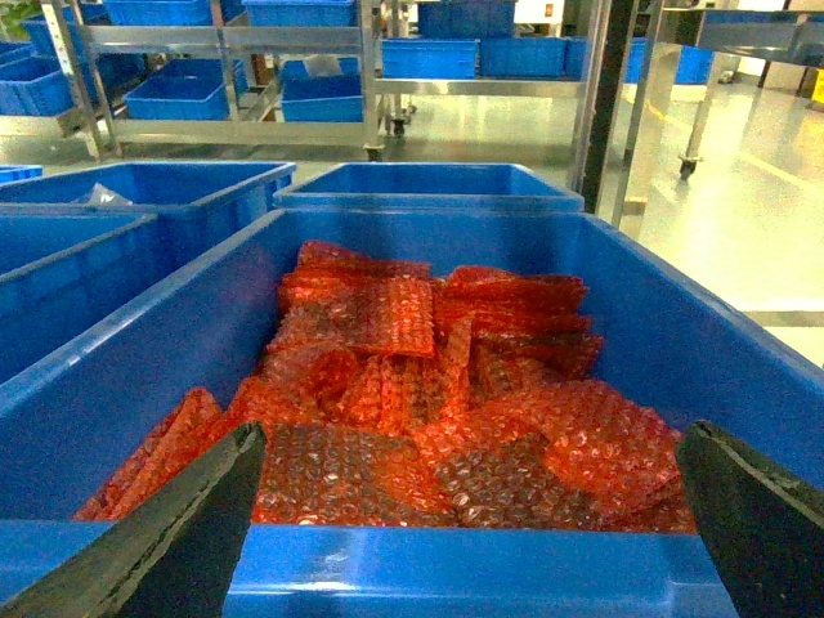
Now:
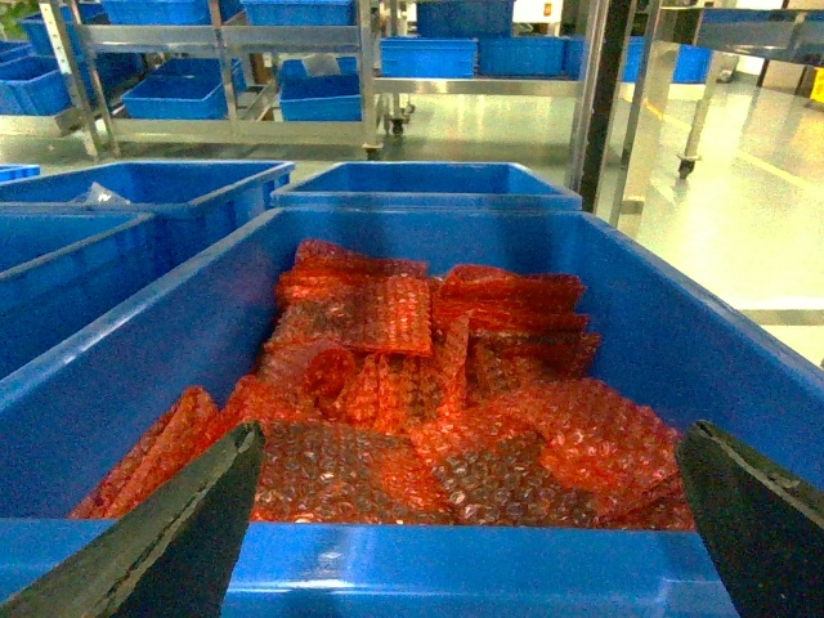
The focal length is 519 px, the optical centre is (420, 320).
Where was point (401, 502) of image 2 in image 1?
[404, 504]
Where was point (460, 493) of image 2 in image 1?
[463, 495]
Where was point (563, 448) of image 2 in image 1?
[566, 450]
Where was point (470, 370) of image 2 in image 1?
[473, 371]
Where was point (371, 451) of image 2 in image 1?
[374, 452]
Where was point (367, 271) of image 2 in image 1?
[369, 272]
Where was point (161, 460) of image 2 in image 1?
[165, 461]
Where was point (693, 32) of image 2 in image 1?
[695, 34]
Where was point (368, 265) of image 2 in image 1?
[371, 267]
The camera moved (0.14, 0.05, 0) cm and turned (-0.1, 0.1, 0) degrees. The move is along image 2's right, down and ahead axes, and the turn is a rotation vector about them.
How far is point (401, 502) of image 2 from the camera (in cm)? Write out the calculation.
In image 1: (404, 504)
Lens distortion: small
With the camera's turn undone = (404, 504) rotated by (0.1, -0.1, 0) degrees = (403, 503)
Parallax in x = 403 - 401 = 2 px, too small to triangulate
Estimated depth ≈ 25.2 cm
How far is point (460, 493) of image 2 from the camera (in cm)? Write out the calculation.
In image 1: (463, 495)
Lens distortion: small
With the camera's turn undone = (463, 495) rotated by (0.1, -0.1, 0) degrees = (462, 494)
Parallax in x = 462 - 460 = 2 px, too small to triangulate
Estimated depth ≈ 25.7 cm
